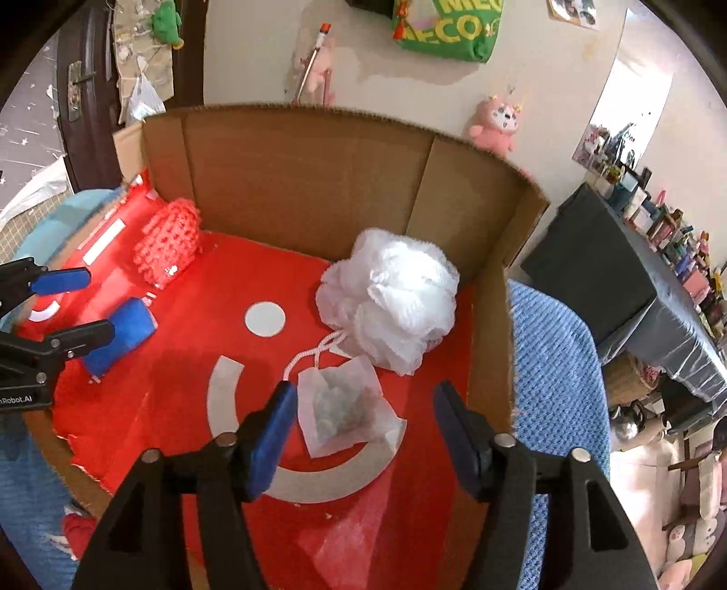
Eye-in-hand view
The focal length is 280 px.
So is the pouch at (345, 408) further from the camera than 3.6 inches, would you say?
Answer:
Yes.
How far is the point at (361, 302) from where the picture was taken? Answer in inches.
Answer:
Depth: 6.9 inches.
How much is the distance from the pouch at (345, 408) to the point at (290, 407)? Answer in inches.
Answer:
About 2.7 inches.
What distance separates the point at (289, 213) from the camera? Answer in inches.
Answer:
That's 8.6 inches.
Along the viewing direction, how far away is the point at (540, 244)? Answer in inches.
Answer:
The camera is 41.3 inches from the point at (540, 244).
